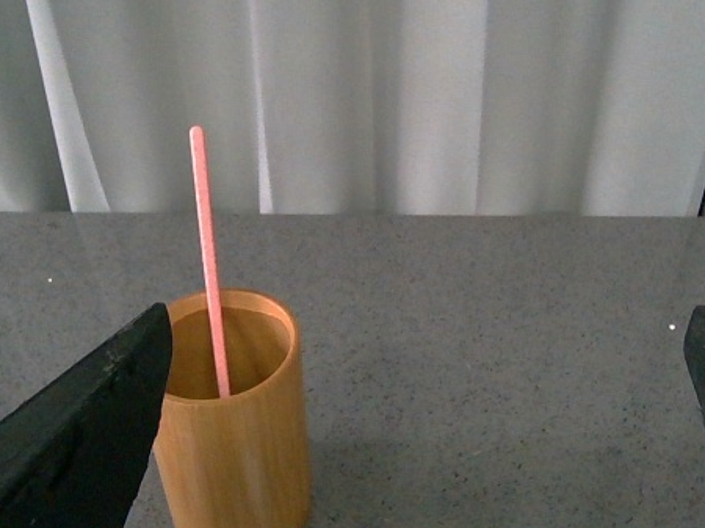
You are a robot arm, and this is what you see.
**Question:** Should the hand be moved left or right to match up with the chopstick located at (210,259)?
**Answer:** Left

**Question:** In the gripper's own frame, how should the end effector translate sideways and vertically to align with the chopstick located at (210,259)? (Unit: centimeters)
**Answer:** Left: 9.2 centimeters, down: 13.4 centimeters

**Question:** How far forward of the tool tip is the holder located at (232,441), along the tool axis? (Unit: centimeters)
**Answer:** About 11.3 centimeters

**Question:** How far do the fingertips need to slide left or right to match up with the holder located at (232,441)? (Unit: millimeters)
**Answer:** Left: 70 millimeters

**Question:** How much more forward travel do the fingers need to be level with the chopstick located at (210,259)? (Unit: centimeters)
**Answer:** About 19.3 centimeters

